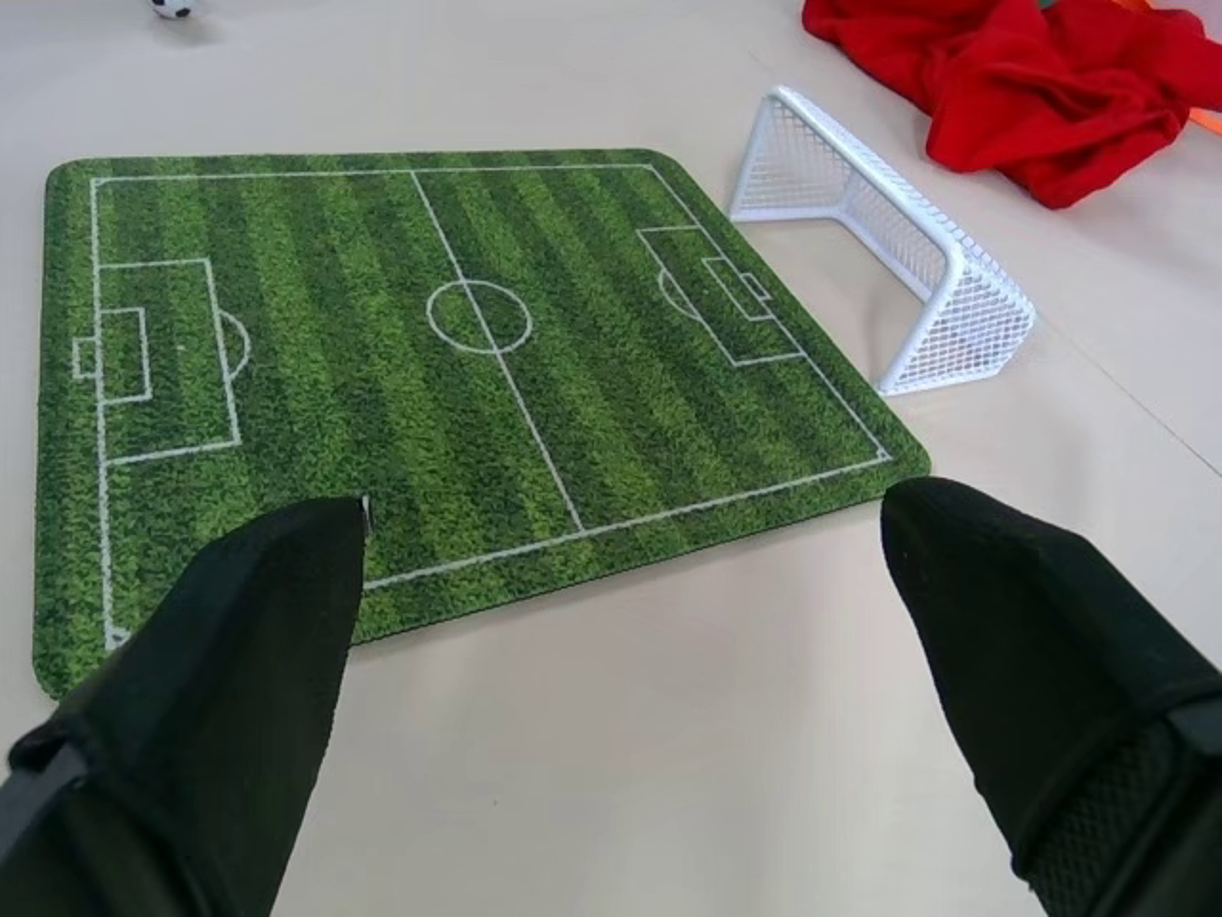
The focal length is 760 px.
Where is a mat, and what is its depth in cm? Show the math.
Pixel: (457, 363)
Edge pixels: (39, 433), (797, 301)
Span in the image = √((797 - 39)² + (433 - 301)²) = 769 px
Physical span ≈ 24.0 cm
Distance from the camera = focal length × physical span / span in the image = 760 × 24.0 / 769 = 23.7 cm
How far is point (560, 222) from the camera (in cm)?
28.8
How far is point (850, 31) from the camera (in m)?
0.486
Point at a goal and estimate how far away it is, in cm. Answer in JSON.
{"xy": [890, 230], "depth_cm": 32.4}
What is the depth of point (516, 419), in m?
0.215
